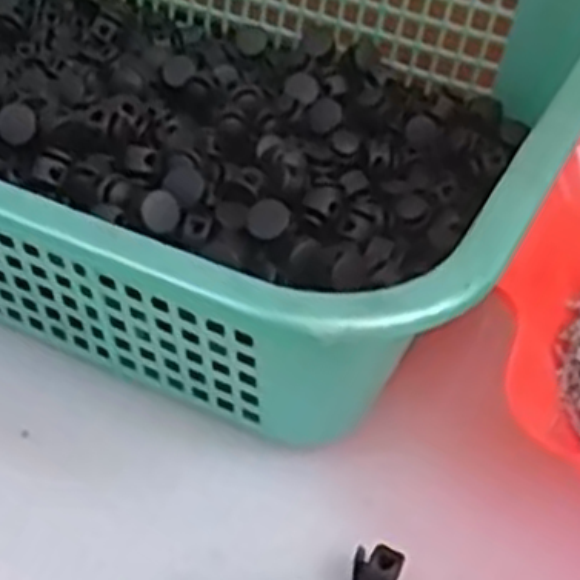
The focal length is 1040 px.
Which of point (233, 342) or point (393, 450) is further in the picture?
point (393, 450)

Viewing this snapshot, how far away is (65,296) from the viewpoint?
15.12 inches

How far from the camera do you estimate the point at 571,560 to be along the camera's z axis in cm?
36.9

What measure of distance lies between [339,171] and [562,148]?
112mm

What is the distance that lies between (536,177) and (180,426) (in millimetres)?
156

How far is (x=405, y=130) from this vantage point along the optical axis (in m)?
0.535

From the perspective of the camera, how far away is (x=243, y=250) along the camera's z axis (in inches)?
16.17

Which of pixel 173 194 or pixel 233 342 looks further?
pixel 173 194

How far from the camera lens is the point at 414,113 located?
540 millimetres

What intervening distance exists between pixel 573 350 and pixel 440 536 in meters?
0.099

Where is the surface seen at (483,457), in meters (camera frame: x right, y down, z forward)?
(0.072, 0.063, 0.393)

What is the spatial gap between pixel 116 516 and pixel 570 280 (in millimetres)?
206

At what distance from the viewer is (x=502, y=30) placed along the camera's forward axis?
0.534m

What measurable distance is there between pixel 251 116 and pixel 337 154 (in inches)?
1.74

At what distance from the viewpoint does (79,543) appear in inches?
14.25

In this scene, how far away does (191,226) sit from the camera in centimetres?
40.5

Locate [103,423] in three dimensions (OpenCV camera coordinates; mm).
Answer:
(-73, 52, 403)

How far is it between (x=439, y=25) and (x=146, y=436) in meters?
0.267

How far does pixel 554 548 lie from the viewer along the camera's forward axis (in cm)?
37.2

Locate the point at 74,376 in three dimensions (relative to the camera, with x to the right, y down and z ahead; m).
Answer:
(-0.087, 0.035, 0.418)
